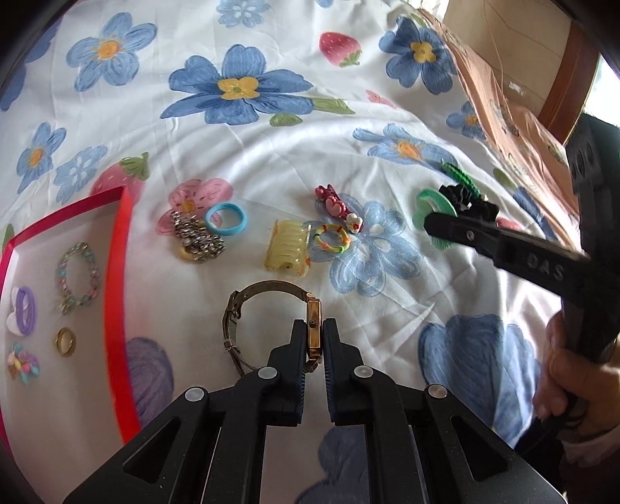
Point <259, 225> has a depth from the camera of 7.8 in.
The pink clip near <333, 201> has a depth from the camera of 8.2 in.
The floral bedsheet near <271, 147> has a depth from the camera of 9.9 in.
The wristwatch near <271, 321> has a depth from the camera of 6.0 in.
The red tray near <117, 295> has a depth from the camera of 4.8 in.
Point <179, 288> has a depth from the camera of 6.1 in.
